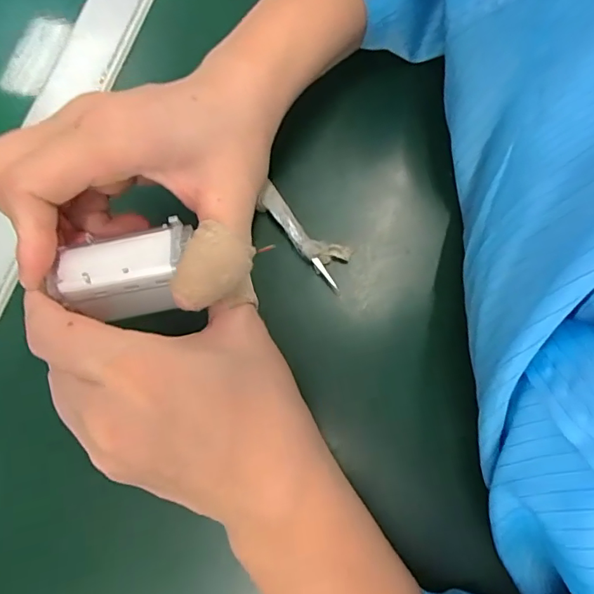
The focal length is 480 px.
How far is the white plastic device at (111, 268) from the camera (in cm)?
19.4
